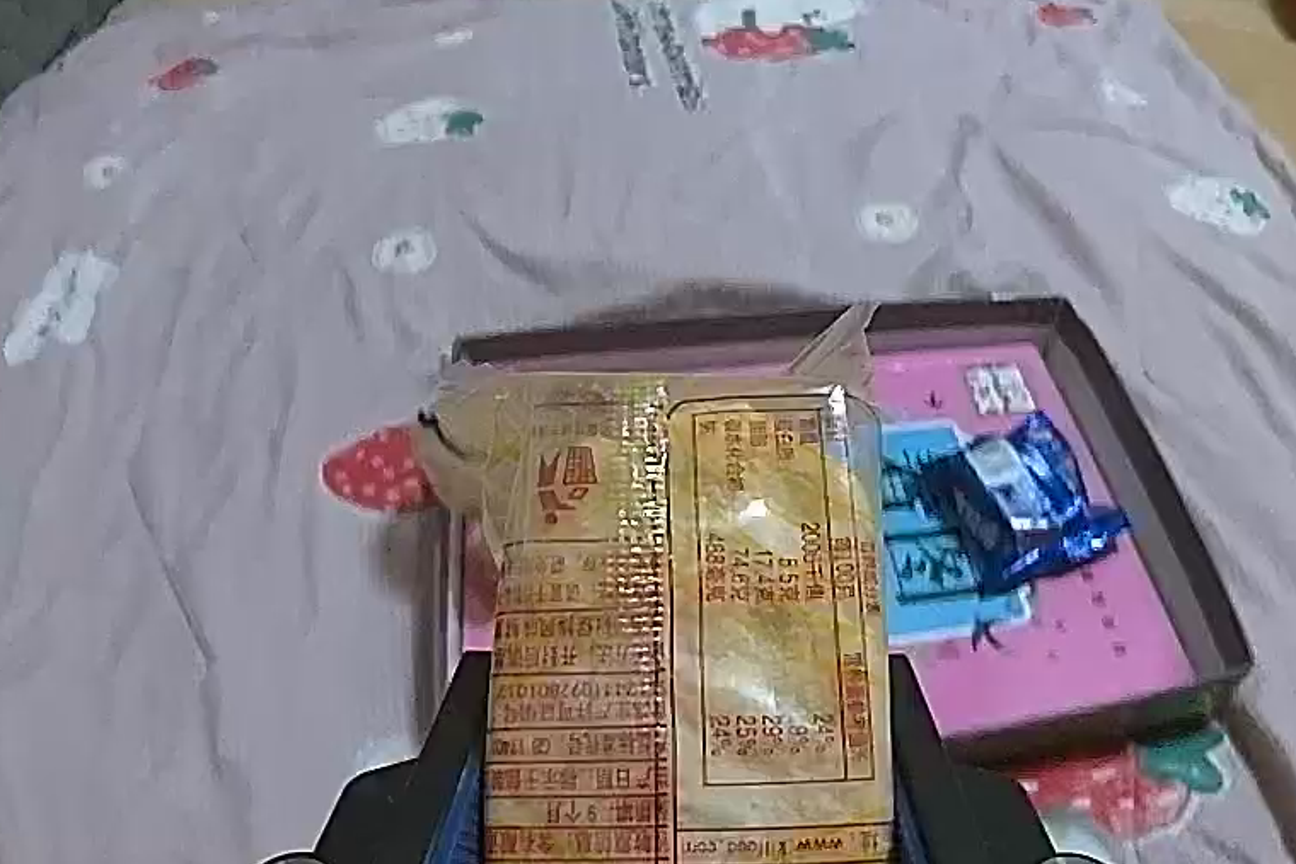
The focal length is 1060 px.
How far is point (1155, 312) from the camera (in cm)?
54.7
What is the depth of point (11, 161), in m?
0.64
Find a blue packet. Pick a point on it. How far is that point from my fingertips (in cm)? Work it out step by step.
Where the fingertips would meet: at (693, 683), depth ≈ 13.1 cm
Blue packet: at (1010, 491), depth ≈ 42.7 cm
Forward = object depth - fingertip depth = 42.7 - 13.1 = 29.6 cm
Right of the fingertips ≈ 13.2 cm
Down from the fingertips ≈ 0.0 cm
Distance = sqrt(forward^2 + right^2 + down^2) = sqrt(29.6^2 + 13.2^2 + 0.0^2) = 32.4 cm
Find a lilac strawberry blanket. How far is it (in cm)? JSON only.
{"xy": [43, 629], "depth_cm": 38.5}
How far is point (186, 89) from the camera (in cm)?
72.0
